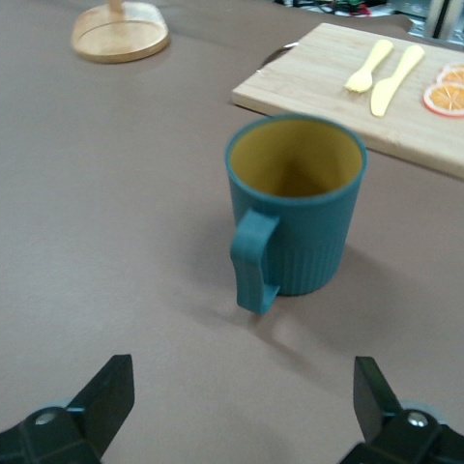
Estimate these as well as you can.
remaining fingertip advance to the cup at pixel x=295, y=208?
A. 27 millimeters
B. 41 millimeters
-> B.
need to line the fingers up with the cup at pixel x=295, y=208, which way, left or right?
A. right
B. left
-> A.
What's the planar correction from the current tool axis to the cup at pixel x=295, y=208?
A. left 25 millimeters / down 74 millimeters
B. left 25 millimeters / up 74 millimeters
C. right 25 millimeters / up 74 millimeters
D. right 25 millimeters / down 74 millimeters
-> C.
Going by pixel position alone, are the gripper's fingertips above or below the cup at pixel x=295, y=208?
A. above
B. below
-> B.
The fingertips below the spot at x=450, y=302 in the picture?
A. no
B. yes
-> B.
